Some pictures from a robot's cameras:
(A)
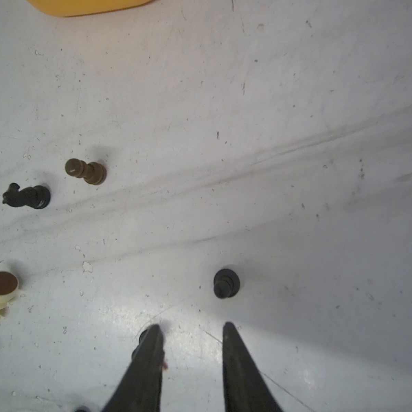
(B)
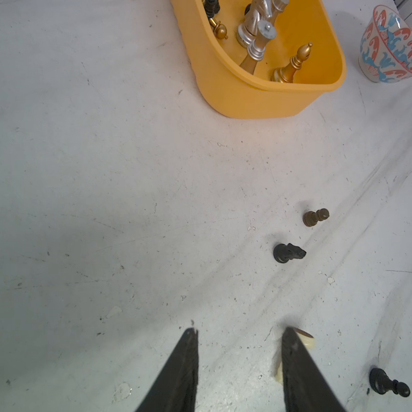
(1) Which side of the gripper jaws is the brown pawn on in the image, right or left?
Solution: right
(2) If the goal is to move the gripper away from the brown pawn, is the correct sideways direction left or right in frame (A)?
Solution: right
